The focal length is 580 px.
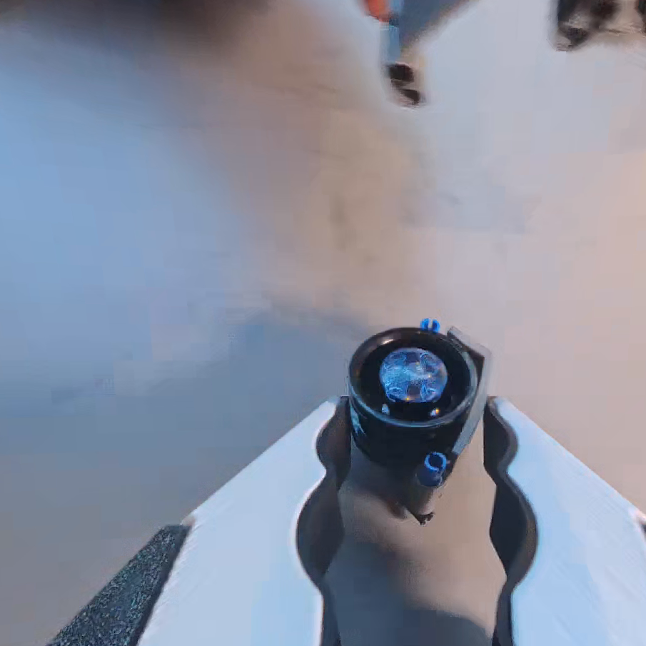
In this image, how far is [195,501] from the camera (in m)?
0.154

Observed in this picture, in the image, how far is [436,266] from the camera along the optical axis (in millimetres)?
192

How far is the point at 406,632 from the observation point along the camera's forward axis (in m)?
0.133

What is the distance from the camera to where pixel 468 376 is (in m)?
0.130

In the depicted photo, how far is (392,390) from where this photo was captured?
129mm

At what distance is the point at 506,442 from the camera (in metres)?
0.113

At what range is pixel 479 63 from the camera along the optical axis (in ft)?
0.781

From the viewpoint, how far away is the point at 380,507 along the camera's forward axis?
0.496ft
